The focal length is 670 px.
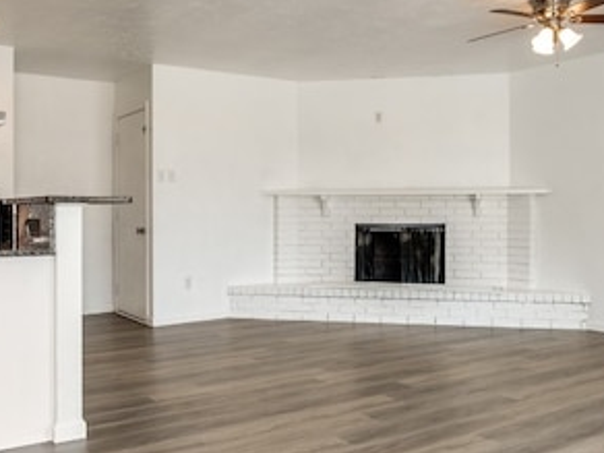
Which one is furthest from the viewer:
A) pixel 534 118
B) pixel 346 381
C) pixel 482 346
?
pixel 534 118

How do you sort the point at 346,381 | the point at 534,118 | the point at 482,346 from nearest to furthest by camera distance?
the point at 346,381
the point at 482,346
the point at 534,118

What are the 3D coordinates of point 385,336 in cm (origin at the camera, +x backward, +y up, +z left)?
(-602, -98, -74)

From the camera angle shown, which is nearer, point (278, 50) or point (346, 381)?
point (346, 381)

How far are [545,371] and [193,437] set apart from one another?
2.62 meters

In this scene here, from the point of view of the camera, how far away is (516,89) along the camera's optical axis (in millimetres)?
6892

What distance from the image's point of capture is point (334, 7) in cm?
460

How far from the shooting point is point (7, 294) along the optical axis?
3128 millimetres

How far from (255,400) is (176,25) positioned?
2.82m

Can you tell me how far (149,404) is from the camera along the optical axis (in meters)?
3.82

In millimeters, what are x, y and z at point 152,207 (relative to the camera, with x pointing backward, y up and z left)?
(-6393, 177, 1443)

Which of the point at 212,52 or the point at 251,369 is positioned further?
the point at 212,52

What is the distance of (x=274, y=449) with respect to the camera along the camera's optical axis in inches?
123

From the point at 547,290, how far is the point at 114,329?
13.6 ft

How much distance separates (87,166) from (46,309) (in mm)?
4099

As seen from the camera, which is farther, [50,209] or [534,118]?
[534,118]

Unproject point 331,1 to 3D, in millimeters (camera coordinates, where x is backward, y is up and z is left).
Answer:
(-4463, 1477, -190)

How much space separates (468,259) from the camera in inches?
276

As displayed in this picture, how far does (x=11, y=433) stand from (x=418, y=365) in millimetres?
2823

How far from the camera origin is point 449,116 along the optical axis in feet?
23.2

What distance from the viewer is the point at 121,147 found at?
7.04 metres

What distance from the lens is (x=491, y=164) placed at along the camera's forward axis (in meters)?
7.02

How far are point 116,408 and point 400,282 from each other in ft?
12.7
